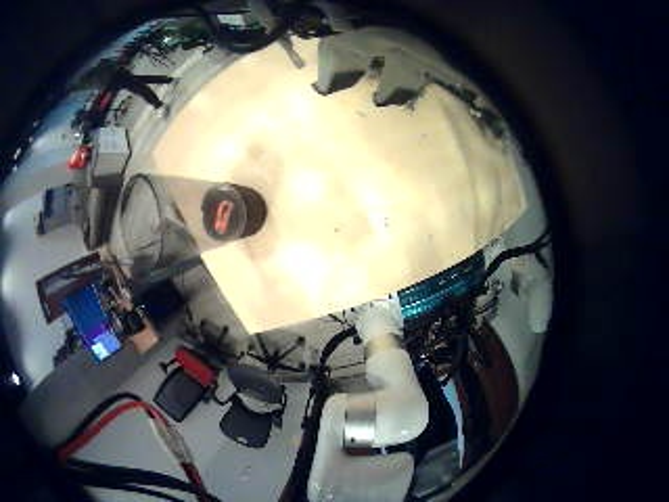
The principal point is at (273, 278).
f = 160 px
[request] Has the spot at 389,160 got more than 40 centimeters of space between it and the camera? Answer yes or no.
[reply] no
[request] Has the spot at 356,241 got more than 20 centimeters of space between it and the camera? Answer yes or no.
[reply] yes
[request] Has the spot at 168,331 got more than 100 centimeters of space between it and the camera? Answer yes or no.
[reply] yes
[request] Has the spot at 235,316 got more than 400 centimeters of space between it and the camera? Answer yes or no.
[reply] no
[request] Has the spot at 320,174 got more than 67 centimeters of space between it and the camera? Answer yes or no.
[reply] no
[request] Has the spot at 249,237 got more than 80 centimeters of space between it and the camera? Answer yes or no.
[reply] no
